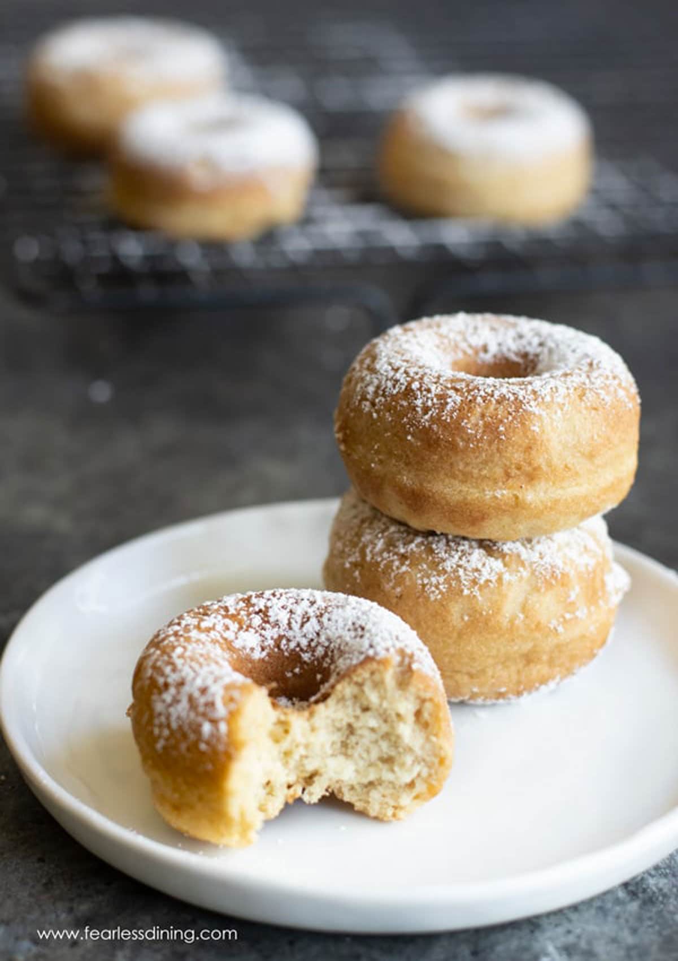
the spot at pixel (199, 630) camera distance: 0.48 m
measured depth of the spot at pixel (535, 449): 0.50 m
depth reading for the donut at (286, 713): 0.47 m
the spot at pixel (488, 442) z-depth: 0.50 m
the spot at pixel (516, 498) z distance from camera: 0.50 m
